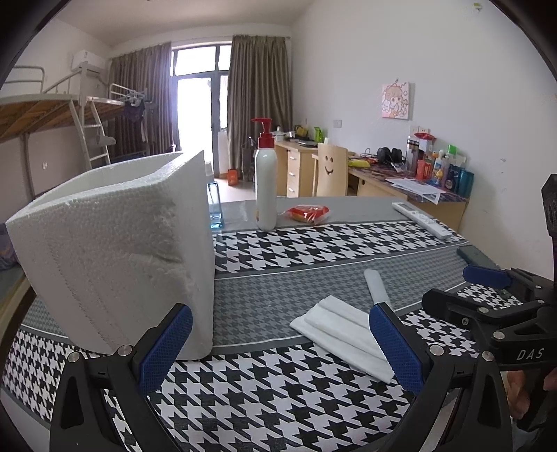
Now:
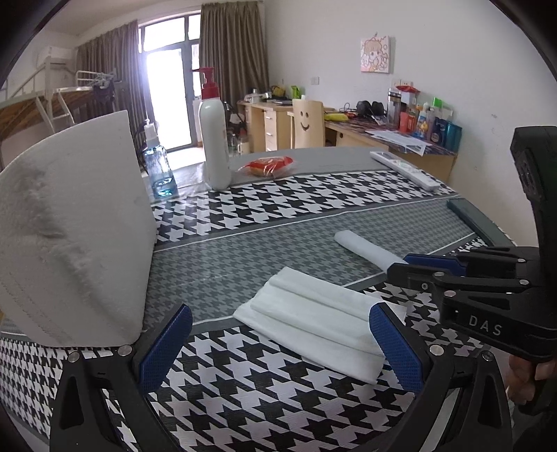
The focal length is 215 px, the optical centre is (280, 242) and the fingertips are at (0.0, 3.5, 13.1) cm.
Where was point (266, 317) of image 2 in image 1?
[315, 329]
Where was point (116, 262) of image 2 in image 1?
[202, 286]
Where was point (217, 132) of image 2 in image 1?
[272, 180]
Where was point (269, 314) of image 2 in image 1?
[318, 326]
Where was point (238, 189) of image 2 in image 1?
[284, 232]
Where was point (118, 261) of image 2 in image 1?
[203, 286]
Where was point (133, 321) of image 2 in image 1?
[208, 338]
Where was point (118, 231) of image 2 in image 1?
[203, 260]
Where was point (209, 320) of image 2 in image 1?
[274, 339]
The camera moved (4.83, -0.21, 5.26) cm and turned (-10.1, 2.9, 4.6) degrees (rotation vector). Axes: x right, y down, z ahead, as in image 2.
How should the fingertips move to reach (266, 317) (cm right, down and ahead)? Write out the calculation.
In image 1: (315, 329)
Lens distortion: too large to triangulate
Depth by eye: about 15.4 cm
Right of the camera: about -1.1 cm
Down from the camera: about 5.7 cm
Offset = (right, down, depth) - fingertips = (-1.1, 5.7, 15.4) - (0.0, 3.5, 13.1) = (-1.1, 2.2, 2.3) cm
Between the fingers? no
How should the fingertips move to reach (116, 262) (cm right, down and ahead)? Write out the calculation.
In image 1: (202, 286)
Lens distortion: too large to triangulate
Depth by eye: about 12.9 cm
Right of the camera: about -12.5 cm
Down from the camera: about 1.5 cm
Offset = (right, down, depth) - fingertips = (-12.5, 1.5, 12.9) - (0.0, 3.5, 13.1) = (-12.5, -2.0, -0.2) cm
Between the fingers? no
